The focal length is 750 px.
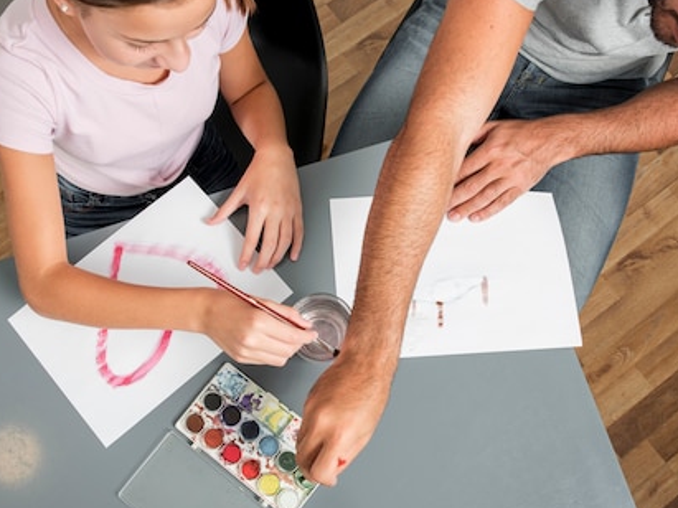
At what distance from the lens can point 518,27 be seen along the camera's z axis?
1065mm

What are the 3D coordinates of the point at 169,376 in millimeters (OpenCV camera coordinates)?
(-202, 146, 886)

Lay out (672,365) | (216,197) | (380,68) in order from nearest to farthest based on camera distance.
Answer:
(216,197), (380,68), (672,365)

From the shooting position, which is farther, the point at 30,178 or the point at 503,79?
the point at 503,79

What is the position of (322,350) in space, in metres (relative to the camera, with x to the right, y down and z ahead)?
(-0.02, 0.12, 0.91)

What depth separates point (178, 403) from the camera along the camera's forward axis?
0.87m

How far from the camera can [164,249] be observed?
3.08ft

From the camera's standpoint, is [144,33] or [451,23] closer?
[144,33]

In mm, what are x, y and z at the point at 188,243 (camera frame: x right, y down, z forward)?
(-189, -13, 939)

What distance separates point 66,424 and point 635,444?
4.37 feet

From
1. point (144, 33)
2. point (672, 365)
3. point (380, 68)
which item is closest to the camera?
point (144, 33)

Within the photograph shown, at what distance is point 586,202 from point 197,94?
64 cm

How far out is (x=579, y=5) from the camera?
1.16m

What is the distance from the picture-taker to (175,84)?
1.03m

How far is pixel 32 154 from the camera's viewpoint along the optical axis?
90 cm

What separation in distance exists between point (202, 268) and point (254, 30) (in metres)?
0.60

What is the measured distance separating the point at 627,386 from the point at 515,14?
1.04m

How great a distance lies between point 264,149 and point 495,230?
1.09 ft

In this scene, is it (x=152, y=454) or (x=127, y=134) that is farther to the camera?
(x=127, y=134)

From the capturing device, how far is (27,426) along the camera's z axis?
2.80 ft

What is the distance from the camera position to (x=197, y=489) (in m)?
0.85

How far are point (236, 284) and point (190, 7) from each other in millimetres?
326

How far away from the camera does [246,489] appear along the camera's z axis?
851 millimetres
